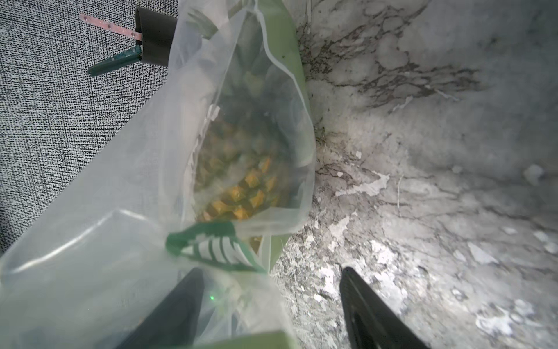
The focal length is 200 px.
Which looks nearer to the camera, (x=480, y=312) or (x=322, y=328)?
(x=480, y=312)

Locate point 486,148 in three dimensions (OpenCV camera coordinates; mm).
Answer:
(117, -10, 106)

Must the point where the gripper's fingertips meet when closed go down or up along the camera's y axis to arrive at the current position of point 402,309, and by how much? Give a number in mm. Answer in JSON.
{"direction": "down", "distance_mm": 48}

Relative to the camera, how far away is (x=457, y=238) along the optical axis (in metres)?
0.119

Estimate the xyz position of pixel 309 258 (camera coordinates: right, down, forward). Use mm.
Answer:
(41, 92, 217)

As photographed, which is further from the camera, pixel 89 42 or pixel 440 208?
pixel 89 42

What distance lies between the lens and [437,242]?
12.7cm

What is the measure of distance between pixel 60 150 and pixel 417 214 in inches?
25.95

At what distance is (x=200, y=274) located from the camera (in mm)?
95

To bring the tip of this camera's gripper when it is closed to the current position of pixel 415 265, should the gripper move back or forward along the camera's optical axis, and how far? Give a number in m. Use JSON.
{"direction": "forward", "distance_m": 0.043}

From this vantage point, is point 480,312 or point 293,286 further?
point 293,286

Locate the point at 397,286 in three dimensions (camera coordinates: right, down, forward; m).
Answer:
(0.095, 0.083, 0.148)

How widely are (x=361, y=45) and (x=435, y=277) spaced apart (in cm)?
16.3

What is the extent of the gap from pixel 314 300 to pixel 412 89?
8.29 inches

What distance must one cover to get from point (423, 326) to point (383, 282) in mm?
32

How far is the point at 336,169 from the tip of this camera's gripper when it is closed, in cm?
11.4

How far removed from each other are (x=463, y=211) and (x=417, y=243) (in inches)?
1.35

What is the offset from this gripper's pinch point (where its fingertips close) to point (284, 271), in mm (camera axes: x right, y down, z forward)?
(16, 73, 157)

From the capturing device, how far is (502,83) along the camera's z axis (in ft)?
0.333

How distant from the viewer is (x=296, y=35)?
0.644 feet

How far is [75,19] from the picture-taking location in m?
0.396

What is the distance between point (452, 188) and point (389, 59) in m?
0.089

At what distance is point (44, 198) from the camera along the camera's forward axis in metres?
0.448

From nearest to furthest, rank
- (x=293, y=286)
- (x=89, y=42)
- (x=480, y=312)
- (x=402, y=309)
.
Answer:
(x=480, y=312)
(x=402, y=309)
(x=293, y=286)
(x=89, y=42)

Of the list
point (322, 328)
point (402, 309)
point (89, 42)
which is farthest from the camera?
point (89, 42)

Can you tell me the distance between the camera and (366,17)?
14.7 centimetres

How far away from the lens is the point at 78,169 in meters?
0.470
